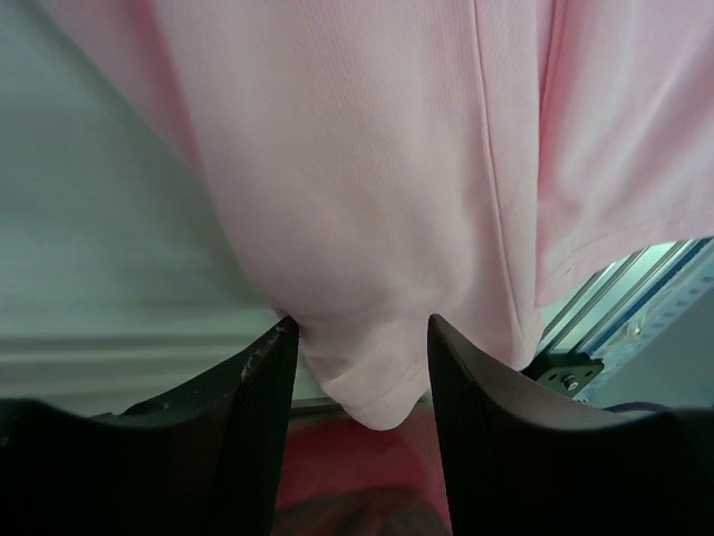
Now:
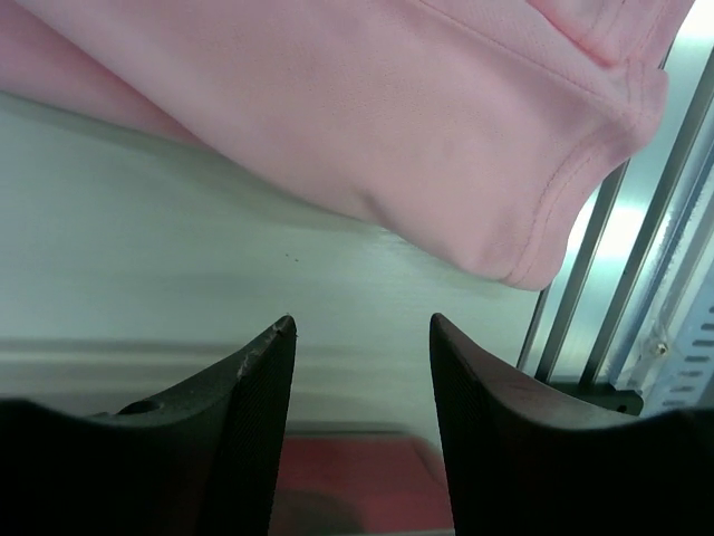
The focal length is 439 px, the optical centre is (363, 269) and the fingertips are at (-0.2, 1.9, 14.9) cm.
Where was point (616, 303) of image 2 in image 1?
[624, 299]
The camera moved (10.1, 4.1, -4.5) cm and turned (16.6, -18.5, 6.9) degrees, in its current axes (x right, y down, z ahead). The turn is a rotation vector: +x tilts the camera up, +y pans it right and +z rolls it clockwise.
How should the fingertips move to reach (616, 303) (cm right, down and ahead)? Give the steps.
In image 1: (624, 299)
Lens distortion: small
Corrected for the turn = (624, 299) rotated by (-16.6, 18.5, -6.9) degrees = (914, 411)
Disparity in x = 914 - 616 = 298 px
Pixels from centre = 914 - 363 = 551 px
Depth = (focal length * move right - pixels from centre * move ahead) / disparity = (439 * 10.1 - 551 * (-4.5)) / 298 = (4433.9 - (-2479.5)) / 298 = 6913.4 / 298 = 23.2 cm
Right of the camera = (x - centre x) * depth / focal length = (616 - 363) * 23.2 / 439 = 13.4 cm
Down from the camera = (y - centre y) * depth / focal length = (303 - 269) * 23.2 / 439 = 1.8 cm
Offset = (right, down, depth) - fingertips = (13.4, 1.8, 23.2) - (-0.2, 1.9, 14.9) = (13.6, -0.1, 8.3) cm
Would closing now pinch that exact spot? no
